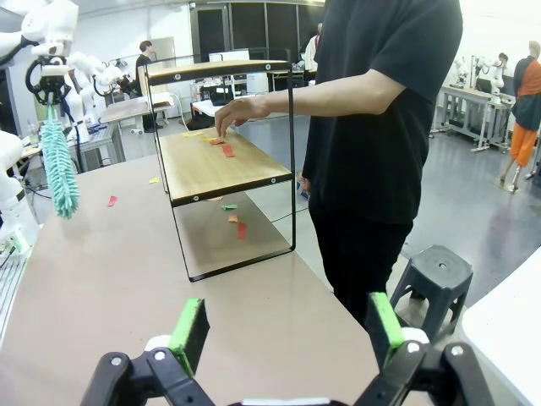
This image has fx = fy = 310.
Depth-wise, of the spot at pixel column 265, row 268 and the spot at pixel column 395, row 68, the nearer is the spot at pixel column 395, row 68.
Of the spot at pixel column 367, row 151 and the spot at pixel column 106, row 134, the more distant from the viewpoint is the spot at pixel column 106, row 134.
The estimated depth of the spot at pixel column 272, row 179 from the camera is fifty-one centimetres.
Given the spot at pixel column 308, row 40 and the spot at pixel column 482, row 90, the farther one from the lens is the spot at pixel column 308, row 40.
The distance of the spot at pixel column 367, row 151 from the spot at pixel column 106, row 134 is about two hundred eighteen centimetres.
The distance separating the spot at pixel column 272, row 179 and the spot at pixel column 395, row 68 is roughly twenty-nine centimetres.
